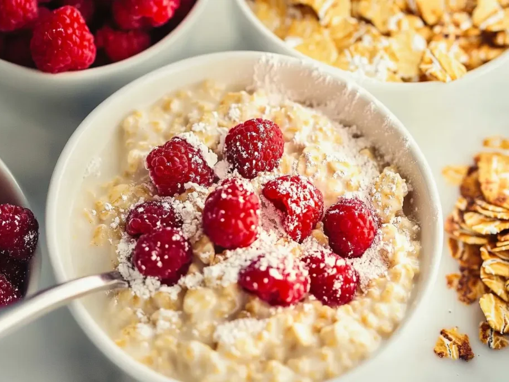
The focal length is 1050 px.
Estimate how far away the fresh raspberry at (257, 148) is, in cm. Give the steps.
Edge pixels: (252, 118), (252, 178)
Physical span ≈ 2.1 cm
Apparent span = 178 - 118 = 60 px
Depth = focal length * physical span / apparent span = 1050 * 2.1 / 60 = 36.8 cm
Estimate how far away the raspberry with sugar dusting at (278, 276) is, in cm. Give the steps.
Edge pixels: (238, 279), (309, 279)
Physical span ≈ 2.3 cm
Apparent span = 309 - 238 = 71 px
Depth = focal length * physical span / apparent span = 1050 * 2.3 / 71 = 34.0 cm
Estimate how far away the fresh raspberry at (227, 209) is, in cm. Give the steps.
Edge pixels: (231, 177), (231, 249)
Physical span ≈ 2.4 cm
Apparent span = 249 - 177 = 72 px
Depth = focal length * physical span / apparent span = 1050 * 2.4 / 72 = 35.0 cm
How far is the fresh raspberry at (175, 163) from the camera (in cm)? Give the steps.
Edge pixels: (151, 181), (203, 156)
Physical span ≈ 2.0 cm
Apparent span = sqrt((203 - 151)^2 + (181 - 156)^2) = 58 px
Depth = focal length * physical span / apparent span = 1050 * 2.0 / 58 = 36.2 cm
